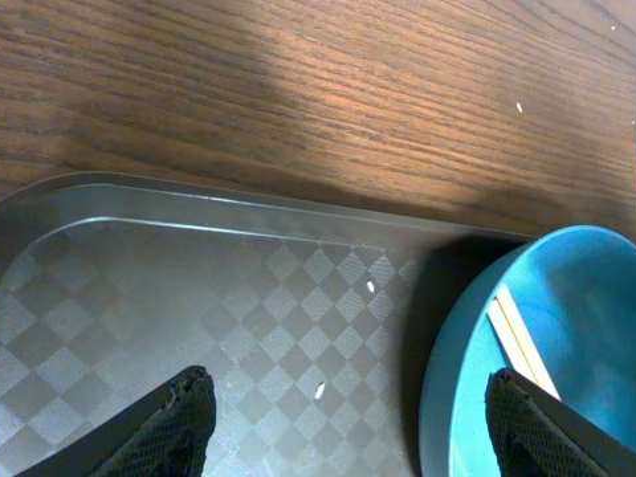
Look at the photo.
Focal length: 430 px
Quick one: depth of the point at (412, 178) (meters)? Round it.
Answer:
Maybe 0.23 m.
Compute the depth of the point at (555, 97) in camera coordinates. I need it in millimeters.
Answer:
Roughly 291 mm from the viewpoint.
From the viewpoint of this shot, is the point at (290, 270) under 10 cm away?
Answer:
No.
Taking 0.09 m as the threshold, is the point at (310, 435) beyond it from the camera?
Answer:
Yes.
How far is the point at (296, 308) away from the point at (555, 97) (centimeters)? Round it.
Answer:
They're about 24 cm apart.
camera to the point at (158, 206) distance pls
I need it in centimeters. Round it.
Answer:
17 cm or so.
